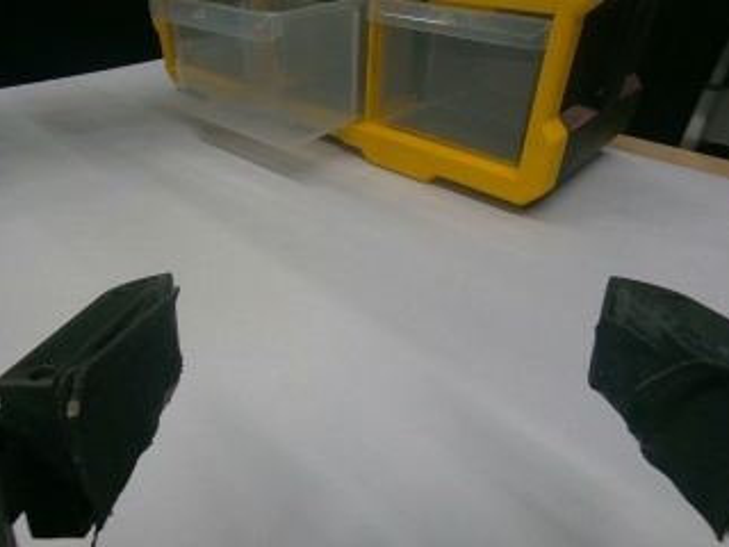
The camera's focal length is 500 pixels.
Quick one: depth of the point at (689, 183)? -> 34.6 centimetres.
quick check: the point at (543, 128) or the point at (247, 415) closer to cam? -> The point at (247, 415).
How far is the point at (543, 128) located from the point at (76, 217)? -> 27.2 centimetres.
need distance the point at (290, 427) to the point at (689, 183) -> 32.1 centimetres.
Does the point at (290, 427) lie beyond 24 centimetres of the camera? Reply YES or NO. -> NO.
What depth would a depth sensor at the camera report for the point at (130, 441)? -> 7.3 centimetres.
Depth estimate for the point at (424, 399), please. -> 18.7 centimetres.
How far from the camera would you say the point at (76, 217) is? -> 28.6 centimetres.
